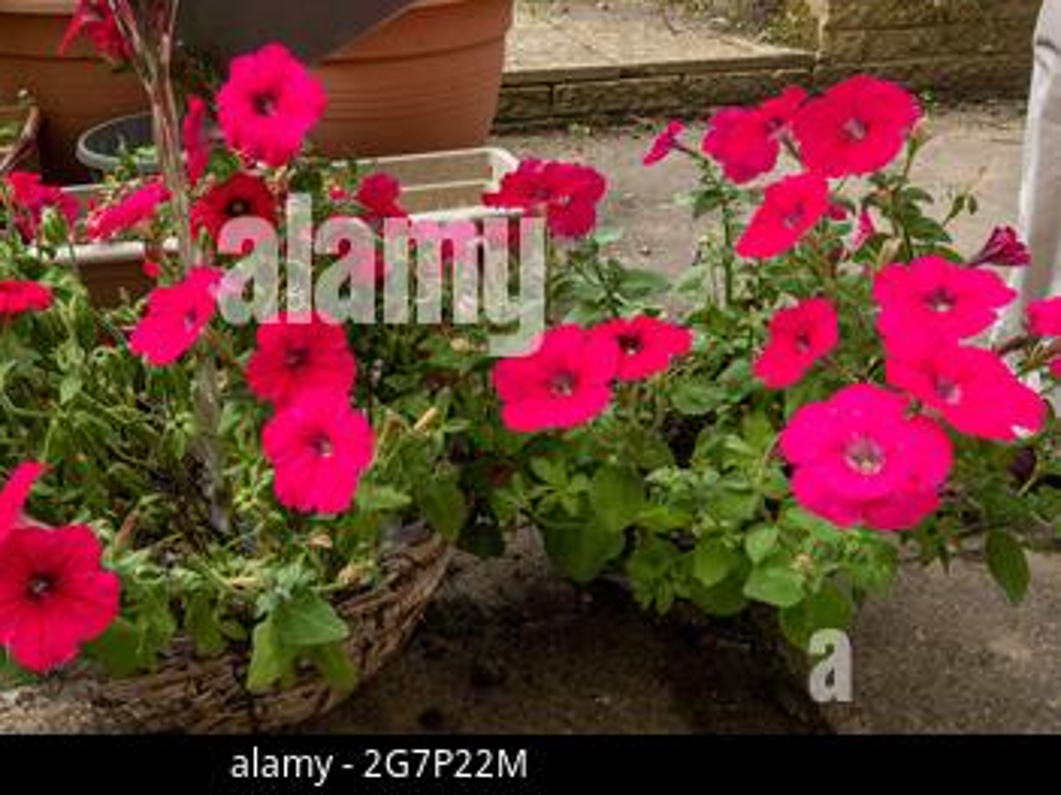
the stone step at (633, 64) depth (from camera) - 297cm
